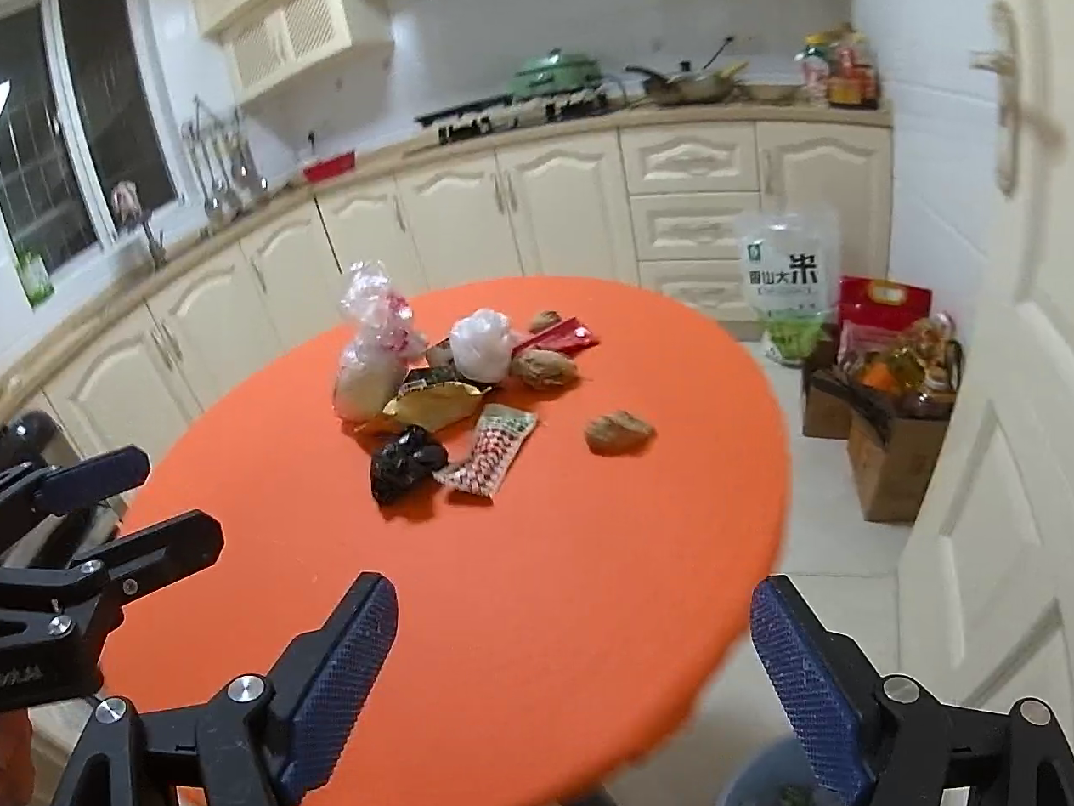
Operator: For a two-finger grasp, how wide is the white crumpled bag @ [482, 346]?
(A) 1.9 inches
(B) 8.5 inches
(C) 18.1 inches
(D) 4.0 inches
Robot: A
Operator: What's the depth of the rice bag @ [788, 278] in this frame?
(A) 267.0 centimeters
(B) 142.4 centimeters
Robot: B
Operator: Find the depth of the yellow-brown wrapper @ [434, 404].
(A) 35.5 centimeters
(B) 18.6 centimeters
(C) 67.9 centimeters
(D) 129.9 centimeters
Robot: A
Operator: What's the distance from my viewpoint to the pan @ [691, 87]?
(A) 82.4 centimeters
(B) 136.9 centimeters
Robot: B
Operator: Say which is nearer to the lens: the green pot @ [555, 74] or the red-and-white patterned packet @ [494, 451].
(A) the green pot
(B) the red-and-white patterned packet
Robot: B
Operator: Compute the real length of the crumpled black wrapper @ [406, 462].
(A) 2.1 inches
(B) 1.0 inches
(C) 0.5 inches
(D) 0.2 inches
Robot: A
